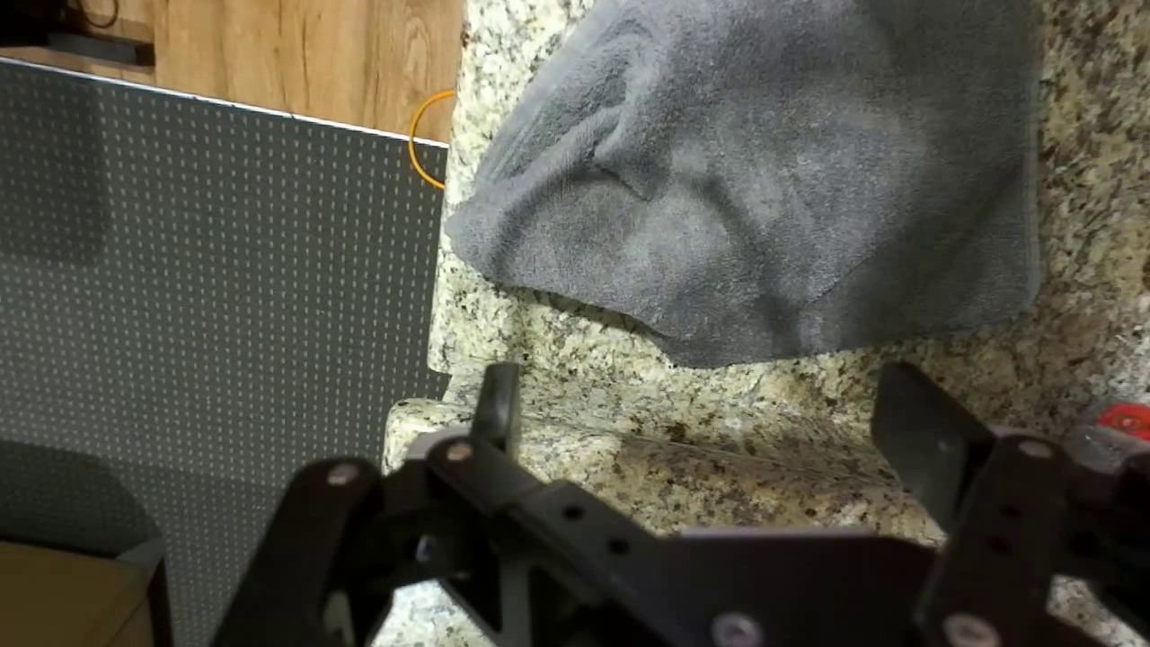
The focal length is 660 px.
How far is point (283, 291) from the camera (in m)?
1.43
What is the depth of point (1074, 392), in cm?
52.0
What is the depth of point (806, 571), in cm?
8.9
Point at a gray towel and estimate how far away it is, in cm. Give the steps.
Position in the image: (764, 198)
Edges: (475, 183), (1035, 183)
Span in pixels = 1035 - 475 = 560 px
True span ≈ 38.2 cm
Distance from the camera = focal length × true span / span in pixels = 660 × 38.2 / 560 = 45.0 cm
